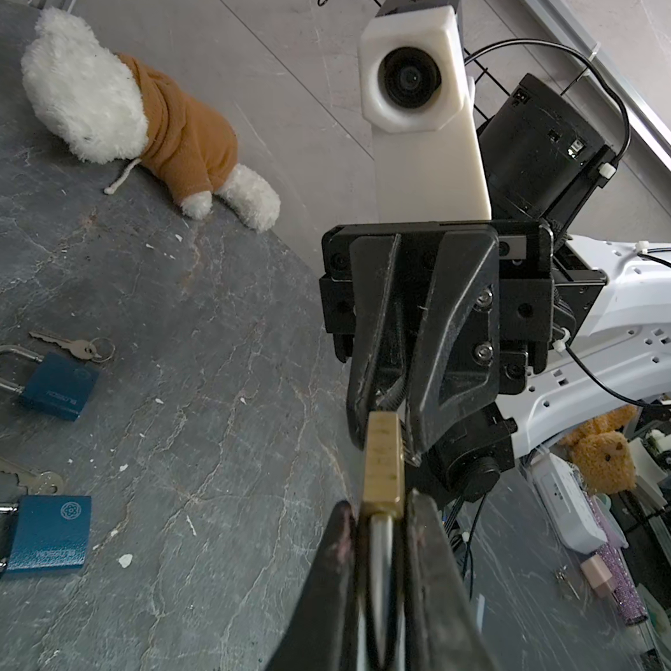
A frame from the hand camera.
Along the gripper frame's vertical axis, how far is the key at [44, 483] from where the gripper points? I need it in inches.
In gripper coordinates, the vertical correction needed to align with the key at [44, 483] is 4.9 inches down.
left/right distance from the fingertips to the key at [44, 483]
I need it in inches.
Estimate: 7.9 inches left.
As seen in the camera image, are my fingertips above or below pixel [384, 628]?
In the camera image, the fingertips are above pixel [384, 628].
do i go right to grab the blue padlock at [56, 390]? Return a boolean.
false
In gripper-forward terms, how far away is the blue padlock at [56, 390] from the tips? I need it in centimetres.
Estimated 16.2 centimetres.
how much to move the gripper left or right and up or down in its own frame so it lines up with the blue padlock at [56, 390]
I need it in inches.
The gripper should go 8.3 inches left and 3.7 inches down.
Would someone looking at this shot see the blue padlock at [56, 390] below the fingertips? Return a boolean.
False.
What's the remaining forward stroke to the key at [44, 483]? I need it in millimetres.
Roughly 119 millimetres.
